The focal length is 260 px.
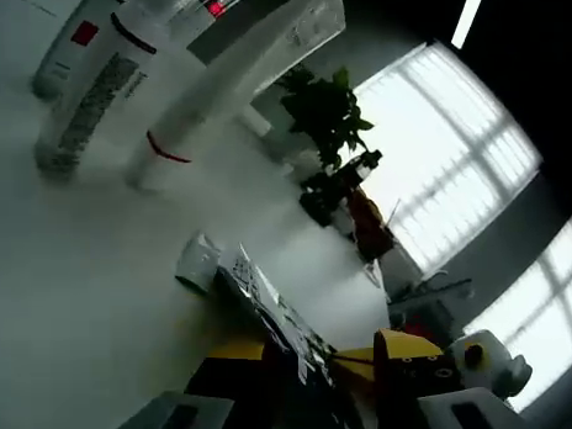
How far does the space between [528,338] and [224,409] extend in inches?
122.07

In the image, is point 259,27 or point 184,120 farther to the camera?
point 184,120

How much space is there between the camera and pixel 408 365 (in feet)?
0.23

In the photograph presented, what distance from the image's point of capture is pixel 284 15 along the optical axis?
120mm

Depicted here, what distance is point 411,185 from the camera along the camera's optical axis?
6.665 ft

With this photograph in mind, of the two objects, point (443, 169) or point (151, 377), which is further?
point (443, 169)

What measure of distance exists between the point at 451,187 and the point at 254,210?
85.04 inches

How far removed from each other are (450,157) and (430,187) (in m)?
0.35

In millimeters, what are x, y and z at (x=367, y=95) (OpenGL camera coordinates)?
(727, 1102, -2142)

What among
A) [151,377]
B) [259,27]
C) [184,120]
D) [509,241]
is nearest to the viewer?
[151,377]

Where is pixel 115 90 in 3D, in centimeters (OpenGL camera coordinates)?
(-8.3, 5.7, -9.4)

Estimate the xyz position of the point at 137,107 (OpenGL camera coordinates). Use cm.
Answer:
(-16.5, 11.4, -23.4)

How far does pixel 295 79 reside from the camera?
79.8cm

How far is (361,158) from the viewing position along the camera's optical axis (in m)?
0.70

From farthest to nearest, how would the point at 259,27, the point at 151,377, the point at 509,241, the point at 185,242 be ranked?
the point at 509,241
the point at 185,242
the point at 259,27
the point at 151,377

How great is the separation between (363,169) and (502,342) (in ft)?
8.20

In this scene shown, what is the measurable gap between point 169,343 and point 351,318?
0.29 m

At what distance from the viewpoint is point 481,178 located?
5.972ft

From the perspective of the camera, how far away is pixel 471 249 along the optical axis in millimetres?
1830

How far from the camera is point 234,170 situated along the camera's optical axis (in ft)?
1.26

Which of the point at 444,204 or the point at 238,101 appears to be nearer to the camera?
the point at 238,101

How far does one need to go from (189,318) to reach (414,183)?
223.6cm

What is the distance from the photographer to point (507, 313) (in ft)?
5.46
